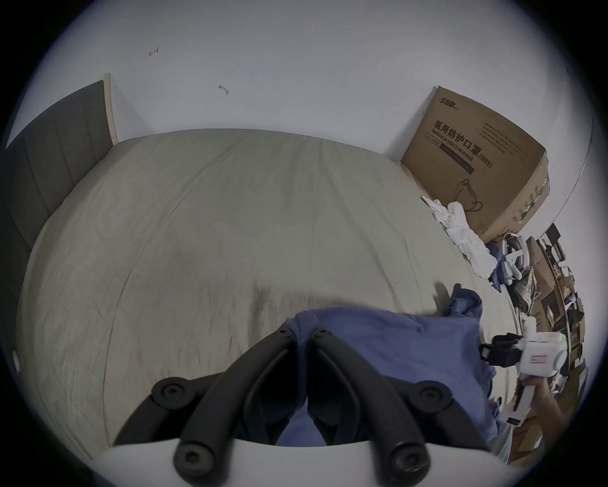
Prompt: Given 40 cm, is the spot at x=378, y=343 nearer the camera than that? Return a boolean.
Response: True

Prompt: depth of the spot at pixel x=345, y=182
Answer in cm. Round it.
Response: 49 cm.

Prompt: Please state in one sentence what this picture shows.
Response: A black gripper is positioned over a blue fabric item on a bed covered with a pale greenish sheet.

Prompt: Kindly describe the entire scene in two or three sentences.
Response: The photograph presents a wide-angle view of a bed with a plain, wrinkled sheet, a dark headboard on the left and a pale wall behind it. A blue fabric item lies beneath the black gripper in the foreground, and a second white and black device is held by a hand on the right. A large cardboard box and assorted cluttered items stand along the right side.

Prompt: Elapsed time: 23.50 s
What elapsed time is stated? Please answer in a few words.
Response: 23.50 seconds

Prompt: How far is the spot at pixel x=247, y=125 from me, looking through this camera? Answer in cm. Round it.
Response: 64 cm.

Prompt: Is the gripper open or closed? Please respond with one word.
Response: Closed

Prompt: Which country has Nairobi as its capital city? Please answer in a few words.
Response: Kenya

